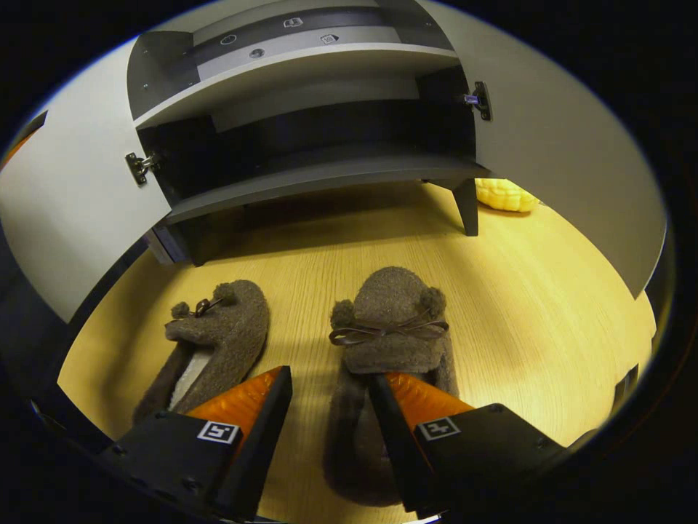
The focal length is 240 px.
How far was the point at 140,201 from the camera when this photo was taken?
219mm

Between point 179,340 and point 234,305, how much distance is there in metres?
0.072

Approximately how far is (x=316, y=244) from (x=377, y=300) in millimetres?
218

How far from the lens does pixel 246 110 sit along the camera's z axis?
384 millimetres

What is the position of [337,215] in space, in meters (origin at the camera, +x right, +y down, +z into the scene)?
(-0.021, -0.102, 0.447)

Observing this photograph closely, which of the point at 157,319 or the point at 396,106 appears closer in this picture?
the point at 157,319

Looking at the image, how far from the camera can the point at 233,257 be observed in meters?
0.383

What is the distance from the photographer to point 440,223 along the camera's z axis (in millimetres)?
374

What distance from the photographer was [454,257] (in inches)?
11.77

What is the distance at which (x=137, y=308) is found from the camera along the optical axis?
295 millimetres

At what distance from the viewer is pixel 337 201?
500mm

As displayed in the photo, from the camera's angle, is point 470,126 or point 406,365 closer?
point 406,365

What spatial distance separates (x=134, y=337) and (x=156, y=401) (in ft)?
0.738

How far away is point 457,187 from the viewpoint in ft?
0.968

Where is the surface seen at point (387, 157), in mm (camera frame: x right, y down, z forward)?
(60, -172, 307)

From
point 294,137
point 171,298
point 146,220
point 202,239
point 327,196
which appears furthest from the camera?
point 327,196

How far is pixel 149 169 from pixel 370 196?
1.436 feet

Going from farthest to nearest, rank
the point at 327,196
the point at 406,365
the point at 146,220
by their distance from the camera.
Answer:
the point at 327,196, the point at 146,220, the point at 406,365

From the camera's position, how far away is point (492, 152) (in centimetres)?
19.9

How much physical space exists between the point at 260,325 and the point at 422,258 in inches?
8.89

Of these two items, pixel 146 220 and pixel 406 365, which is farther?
pixel 146 220

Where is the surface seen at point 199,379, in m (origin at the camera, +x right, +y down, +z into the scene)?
(-0.111, 0.102, 0.129)

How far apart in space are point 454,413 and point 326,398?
13.4cm
